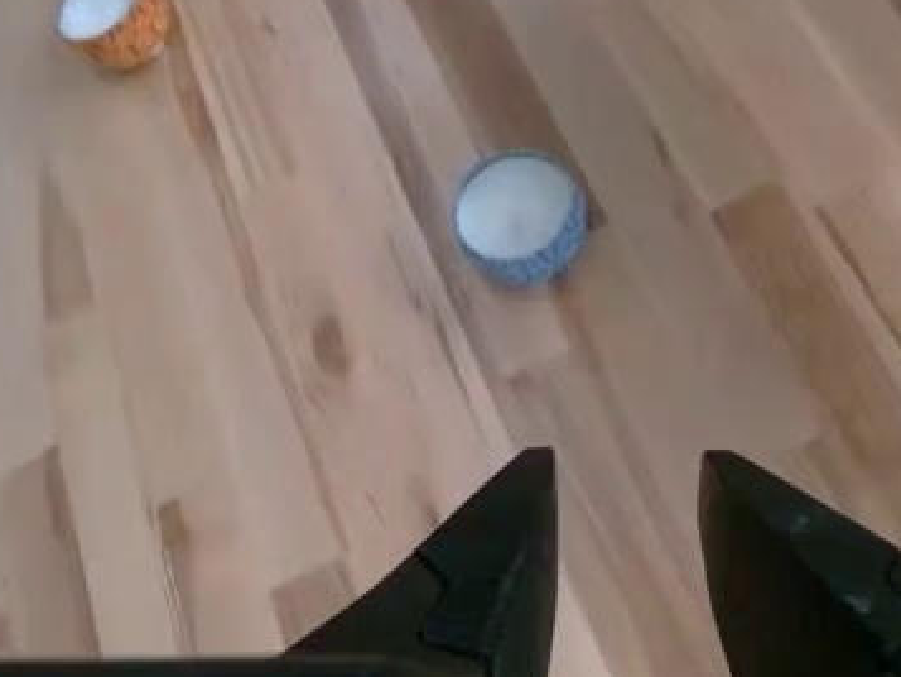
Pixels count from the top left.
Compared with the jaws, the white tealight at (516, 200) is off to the left.
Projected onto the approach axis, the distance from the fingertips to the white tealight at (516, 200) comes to 28.9 centimeters.
